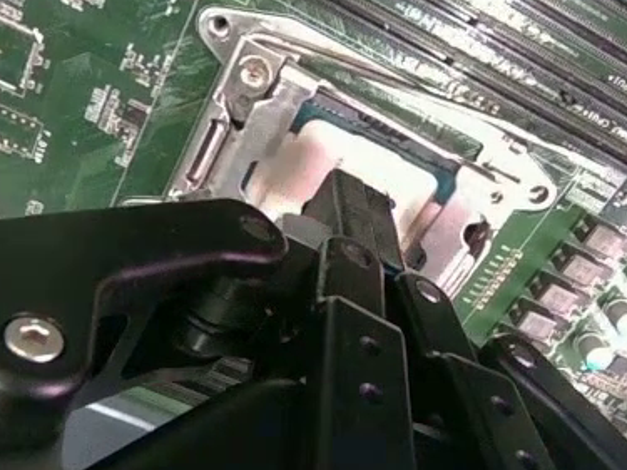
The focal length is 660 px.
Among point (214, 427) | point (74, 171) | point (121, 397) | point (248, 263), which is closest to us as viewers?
point (214, 427)

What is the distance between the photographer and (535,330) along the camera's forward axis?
0.195m

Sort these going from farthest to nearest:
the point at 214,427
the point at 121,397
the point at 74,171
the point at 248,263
1. the point at 121,397
2. the point at 74,171
3. the point at 248,263
4. the point at 214,427

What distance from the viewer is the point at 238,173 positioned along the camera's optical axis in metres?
0.172

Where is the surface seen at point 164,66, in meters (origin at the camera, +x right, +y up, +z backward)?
(-0.037, 0.042, -0.166)

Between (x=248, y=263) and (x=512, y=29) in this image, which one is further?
(x=512, y=29)

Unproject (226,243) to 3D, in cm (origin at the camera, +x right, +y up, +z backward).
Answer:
(-1.4, -0.1, -10.4)

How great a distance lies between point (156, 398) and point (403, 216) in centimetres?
10.1

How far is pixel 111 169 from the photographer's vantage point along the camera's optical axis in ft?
0.585

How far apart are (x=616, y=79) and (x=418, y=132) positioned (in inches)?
2.01

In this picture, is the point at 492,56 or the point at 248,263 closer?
the point at 248,263

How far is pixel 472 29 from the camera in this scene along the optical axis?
16.0 cm

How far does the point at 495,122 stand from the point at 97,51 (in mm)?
102

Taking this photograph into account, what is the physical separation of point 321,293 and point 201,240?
0.067 feet

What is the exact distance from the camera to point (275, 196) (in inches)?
6.85

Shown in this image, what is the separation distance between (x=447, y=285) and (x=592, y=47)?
6.9cm

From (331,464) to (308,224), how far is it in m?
0.069

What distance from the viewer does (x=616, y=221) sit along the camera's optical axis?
7.35 inches

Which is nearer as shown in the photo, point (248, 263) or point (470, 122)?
point (248, 263)

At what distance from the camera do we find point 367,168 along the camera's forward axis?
170mm

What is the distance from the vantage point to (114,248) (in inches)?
3.49

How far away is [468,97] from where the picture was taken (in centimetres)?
17.0

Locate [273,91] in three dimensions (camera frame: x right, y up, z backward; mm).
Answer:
(-10, 35, -162)
